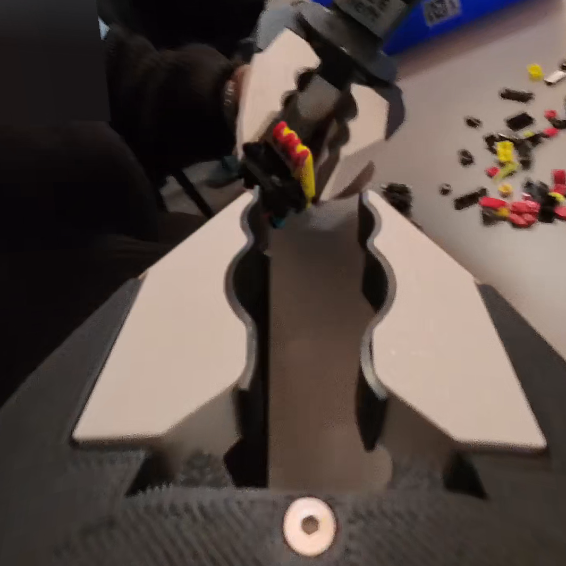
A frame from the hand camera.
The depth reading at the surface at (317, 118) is 25.1 cm.
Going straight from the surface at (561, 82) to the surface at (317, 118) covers 22.9 cm.
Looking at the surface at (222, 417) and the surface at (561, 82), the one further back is the surface at (561, 82).
